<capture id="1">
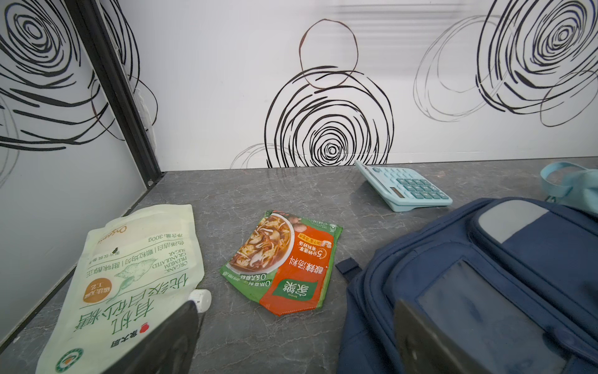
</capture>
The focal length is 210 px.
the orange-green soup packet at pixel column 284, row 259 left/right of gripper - Left.
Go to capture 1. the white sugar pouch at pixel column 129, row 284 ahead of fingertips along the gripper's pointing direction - 0.110 m.
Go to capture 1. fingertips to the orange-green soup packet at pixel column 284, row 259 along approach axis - 0.140 m.
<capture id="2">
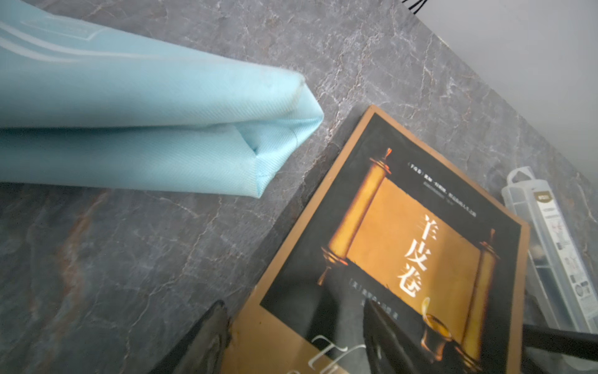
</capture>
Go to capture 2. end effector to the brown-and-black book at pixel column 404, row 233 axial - 0.044 m.
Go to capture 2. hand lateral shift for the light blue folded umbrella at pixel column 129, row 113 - Left: 0.051 m.
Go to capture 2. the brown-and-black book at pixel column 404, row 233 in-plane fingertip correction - Right: 0.069 m / up: 0.006 m.
